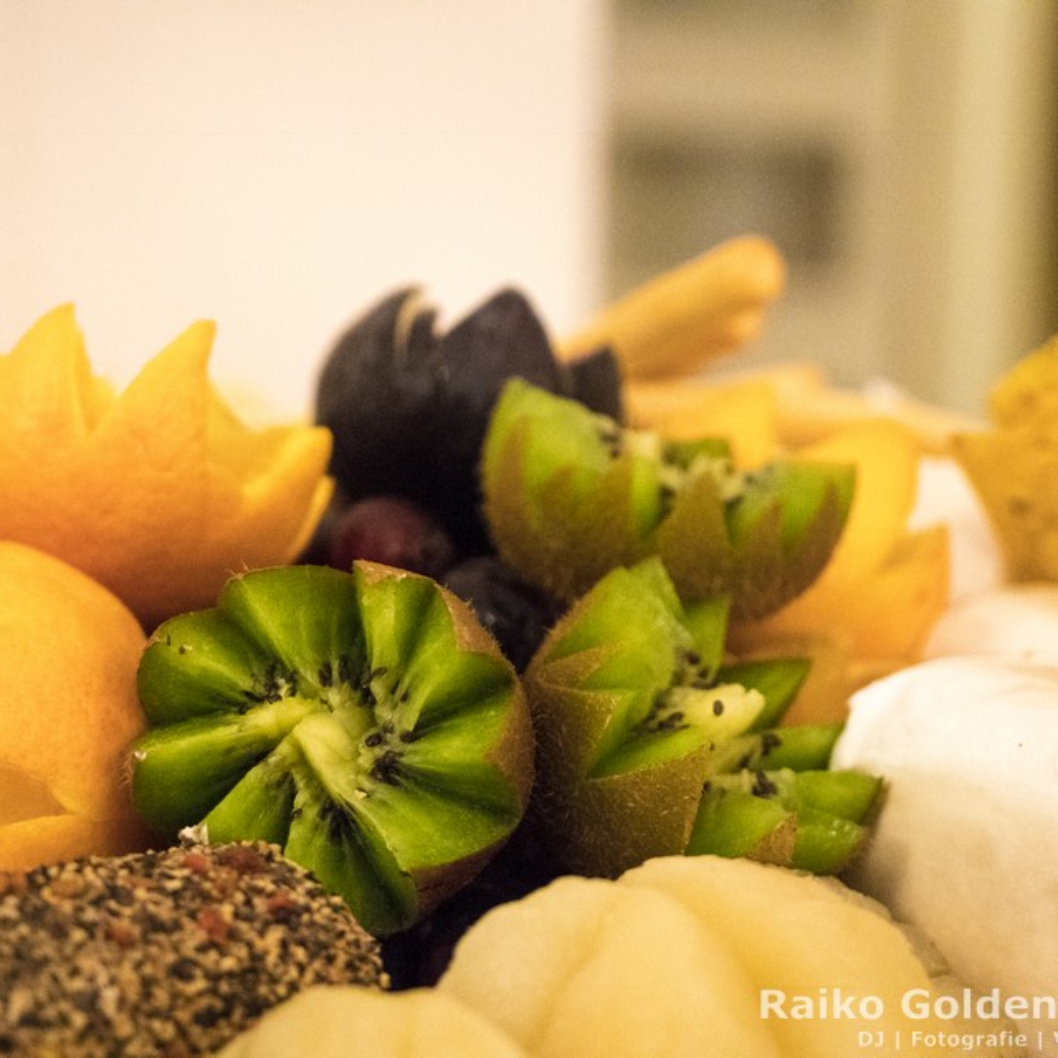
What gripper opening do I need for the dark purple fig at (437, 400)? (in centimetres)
About 4.6 centimetres across.
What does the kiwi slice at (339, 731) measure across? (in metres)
It measures about 0.049 metres.
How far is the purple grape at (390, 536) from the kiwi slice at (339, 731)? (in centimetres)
Somewhere around 6.2 centimetres.
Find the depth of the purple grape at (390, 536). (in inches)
The purple grape at (390, 536) sits about 12.3 inches away.
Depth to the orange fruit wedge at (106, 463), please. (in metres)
0.285 metres.
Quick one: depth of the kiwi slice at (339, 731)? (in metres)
It's roughly 0.255 metres from the lens.
